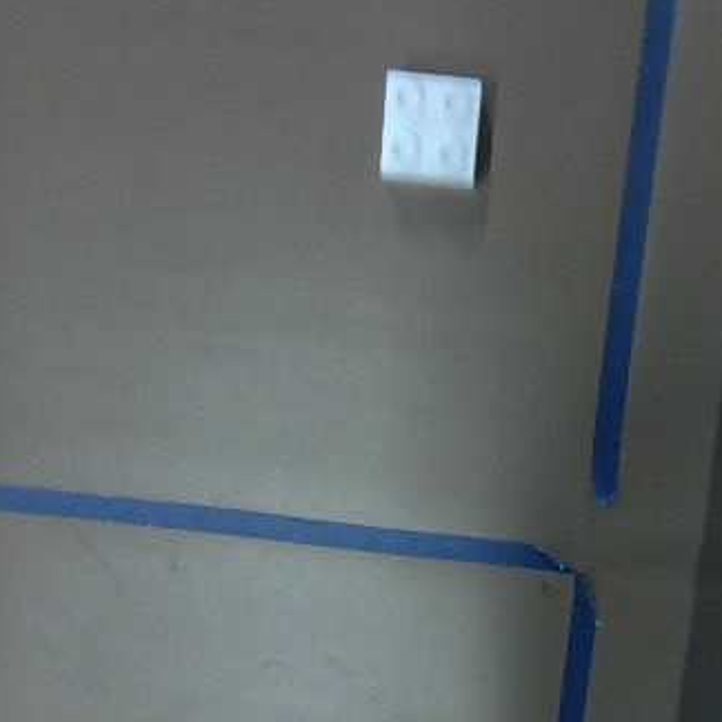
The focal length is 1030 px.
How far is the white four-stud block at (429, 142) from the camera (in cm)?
35.0
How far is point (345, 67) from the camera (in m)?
0.358
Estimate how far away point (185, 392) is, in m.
0.381
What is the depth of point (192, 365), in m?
0.379
